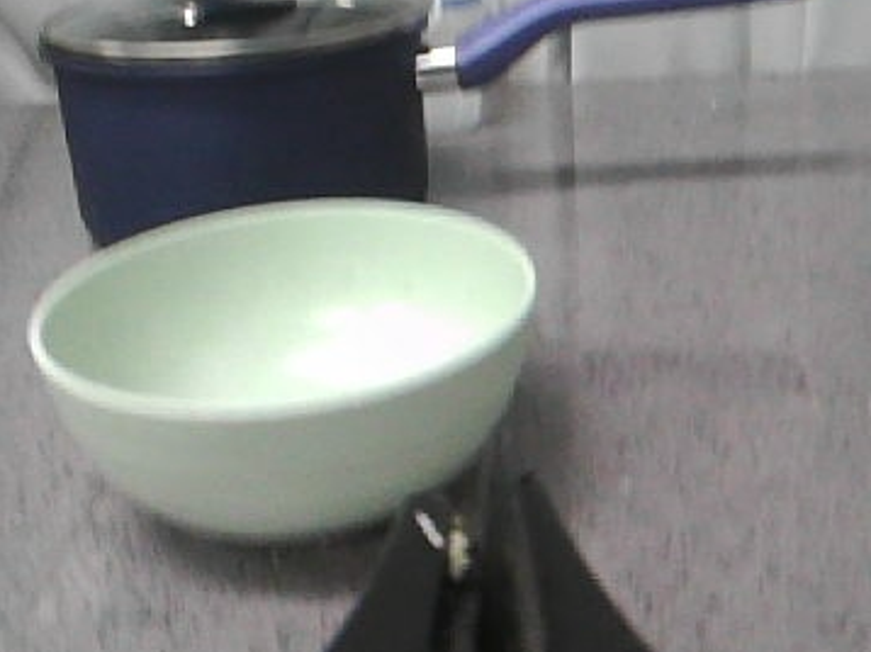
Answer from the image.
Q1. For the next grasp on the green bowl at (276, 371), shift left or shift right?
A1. left

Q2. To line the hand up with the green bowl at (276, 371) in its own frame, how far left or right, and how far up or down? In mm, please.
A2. 62 to the left, then 99 down

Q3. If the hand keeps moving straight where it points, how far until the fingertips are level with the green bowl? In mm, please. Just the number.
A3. 246

